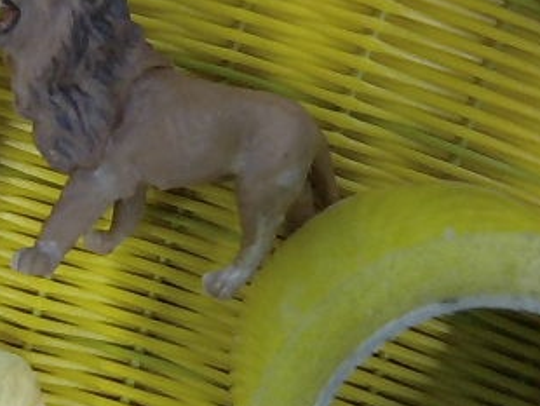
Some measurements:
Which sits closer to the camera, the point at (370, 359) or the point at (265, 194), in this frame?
The point at (265, 194) is closer.
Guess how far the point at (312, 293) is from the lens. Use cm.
18.9 cm from the camera.
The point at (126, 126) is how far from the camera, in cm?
Somewhere near 19.9 cm.
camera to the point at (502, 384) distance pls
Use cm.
The camera is 24.7 cm from the point at (502, 384).
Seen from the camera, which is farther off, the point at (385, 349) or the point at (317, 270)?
The point at (385, 349) is the more distant one.
